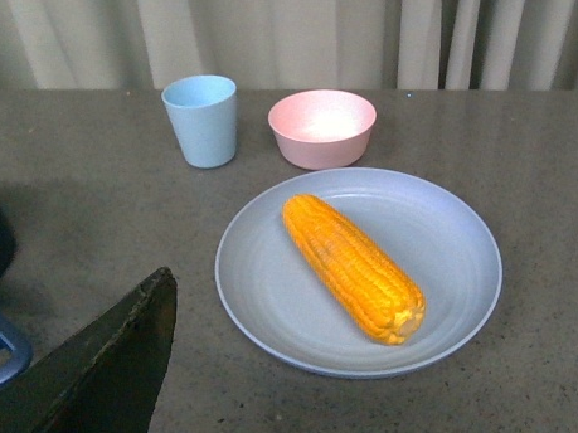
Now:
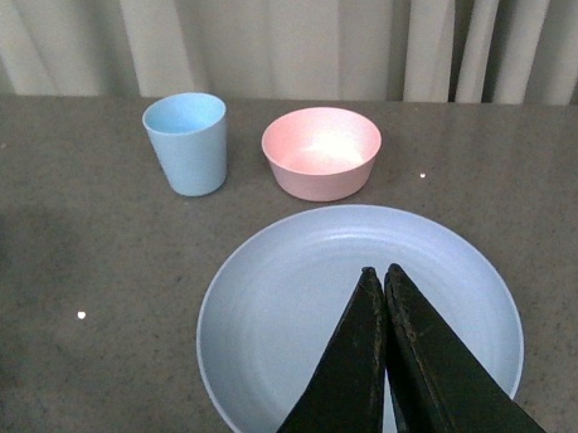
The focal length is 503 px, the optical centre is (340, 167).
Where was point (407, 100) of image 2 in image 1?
[400, 87]
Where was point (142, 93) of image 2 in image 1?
[156, 85]
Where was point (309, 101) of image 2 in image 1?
[310, 88]
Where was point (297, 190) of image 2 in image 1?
[300, 160]
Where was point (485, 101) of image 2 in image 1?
[472, 87]
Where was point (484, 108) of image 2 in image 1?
[471, 94]
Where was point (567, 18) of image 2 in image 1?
[544, 8]
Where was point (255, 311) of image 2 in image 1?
[265, 255]
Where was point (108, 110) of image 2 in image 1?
[125, 100]
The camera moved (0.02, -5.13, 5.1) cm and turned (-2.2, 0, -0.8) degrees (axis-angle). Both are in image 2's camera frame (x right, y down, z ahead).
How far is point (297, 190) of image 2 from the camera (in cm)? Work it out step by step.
In image 1: (300, 160)
Lens distortion: small
Corrected for the turn = (300, 160) rotated by (2.2, 0, 0.8) degrees = (300, 140)
Disparity in y = 140 - 190 = -50 px
Pixels from centre = 140 - 167 = -27 px
Depth = (focal length * move down - pixels from centre * move ahead) / disparity = (503 * (-5.13) - (-27) * 5.1) / (-50) = (-2580.39 - (-137.7)) / (-50) = -2442.69 / (-50) = 48.9 cm
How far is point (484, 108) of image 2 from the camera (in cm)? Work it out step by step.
In image 1: (471, 94)
Lens distortion: small
Corrected for the turn = (471, 94) rotated by (2.2, 0, 0.8) degrees = (473, 76)
Disparity in y = 76 - 108 = -32 px
Pixels from centre = 76 - 167 = -91 px
Depth = (focal length * move down - pixels from centre * move ahead) / disparity = (503 * (-5.13) - (-91) * 5.1) / (-32) = (-2580.39 - (-464.1)) / (-32) = -2116.29 / (-32) = 66.1 cm
